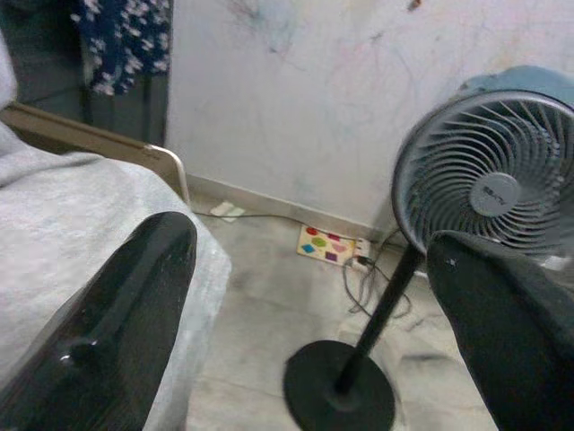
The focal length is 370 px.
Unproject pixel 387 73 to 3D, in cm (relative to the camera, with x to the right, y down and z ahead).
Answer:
(31.1, -45.1, 113.7)

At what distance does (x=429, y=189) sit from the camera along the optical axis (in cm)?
50.8

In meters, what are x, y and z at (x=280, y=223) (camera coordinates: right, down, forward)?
(-0.033, 0.024, 1.385)

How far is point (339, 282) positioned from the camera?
1.209 metres

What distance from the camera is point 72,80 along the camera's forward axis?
78.6cm

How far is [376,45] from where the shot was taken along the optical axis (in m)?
1.101

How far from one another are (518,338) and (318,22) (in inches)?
46.68

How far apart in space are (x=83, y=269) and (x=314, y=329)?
935mm

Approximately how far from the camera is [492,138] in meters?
0.465

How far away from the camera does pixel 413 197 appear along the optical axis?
51.7 cm

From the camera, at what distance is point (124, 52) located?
0.747 metres

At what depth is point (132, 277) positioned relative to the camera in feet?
0.218

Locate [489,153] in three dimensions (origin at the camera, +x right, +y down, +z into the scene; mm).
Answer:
(261, -82, 471)

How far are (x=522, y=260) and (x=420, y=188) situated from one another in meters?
0.458

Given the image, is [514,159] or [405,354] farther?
[405,354]

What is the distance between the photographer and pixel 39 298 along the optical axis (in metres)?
0.141

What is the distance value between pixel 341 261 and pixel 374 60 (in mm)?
671

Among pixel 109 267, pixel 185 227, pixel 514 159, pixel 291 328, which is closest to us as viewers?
pixel 109 267

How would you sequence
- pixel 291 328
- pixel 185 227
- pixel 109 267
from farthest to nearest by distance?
pixel 291 328 → pixel 185 227 → pixel 109 267

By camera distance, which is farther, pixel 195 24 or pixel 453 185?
pixel 195 24

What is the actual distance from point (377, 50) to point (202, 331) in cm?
110.4

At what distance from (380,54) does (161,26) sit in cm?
63.5

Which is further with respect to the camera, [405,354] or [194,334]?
[405,354]
